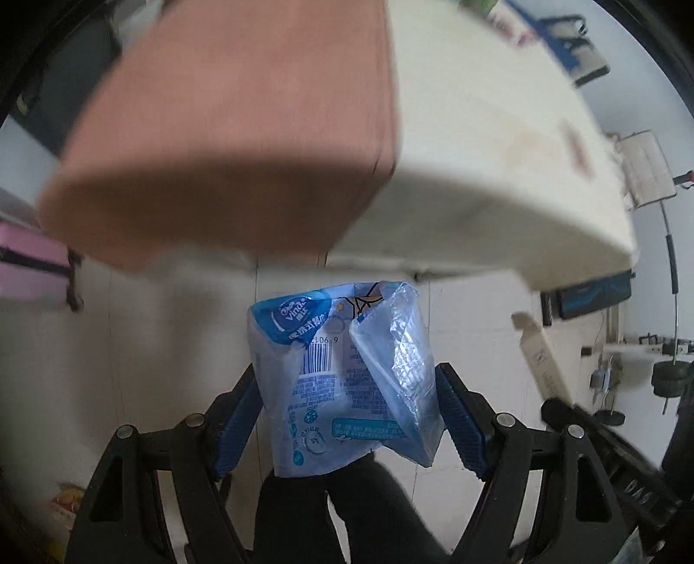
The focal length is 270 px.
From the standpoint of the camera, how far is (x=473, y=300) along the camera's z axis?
976 millimetres

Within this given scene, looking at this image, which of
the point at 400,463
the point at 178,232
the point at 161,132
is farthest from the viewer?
the point at 400,463

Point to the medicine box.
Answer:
(542,355)

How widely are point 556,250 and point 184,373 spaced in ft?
3.271

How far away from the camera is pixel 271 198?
0.175 meters

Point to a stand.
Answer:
(672, 373)

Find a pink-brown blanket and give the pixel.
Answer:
(226, 130)

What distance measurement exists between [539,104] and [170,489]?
1.487 m

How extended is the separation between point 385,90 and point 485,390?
1122 mm

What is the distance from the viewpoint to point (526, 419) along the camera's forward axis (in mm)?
1028

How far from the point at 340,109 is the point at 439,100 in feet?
0.302

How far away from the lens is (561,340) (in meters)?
1.106

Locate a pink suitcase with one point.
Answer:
[31, 269]

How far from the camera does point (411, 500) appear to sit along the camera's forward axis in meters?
0.872

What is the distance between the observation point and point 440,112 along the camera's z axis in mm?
171

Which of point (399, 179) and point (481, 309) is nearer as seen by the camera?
point (399, 179)

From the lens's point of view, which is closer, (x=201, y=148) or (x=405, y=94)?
(x=201, y=148)

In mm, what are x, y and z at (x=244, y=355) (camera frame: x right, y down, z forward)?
(-334, 194, 794)

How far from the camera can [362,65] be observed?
0.162 metres

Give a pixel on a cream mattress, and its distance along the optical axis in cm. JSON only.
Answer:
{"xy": [477, 152], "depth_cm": 17.5}

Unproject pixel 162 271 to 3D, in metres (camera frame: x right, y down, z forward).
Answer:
(-0.640, -0.080, 0.754)

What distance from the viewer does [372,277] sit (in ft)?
2.937
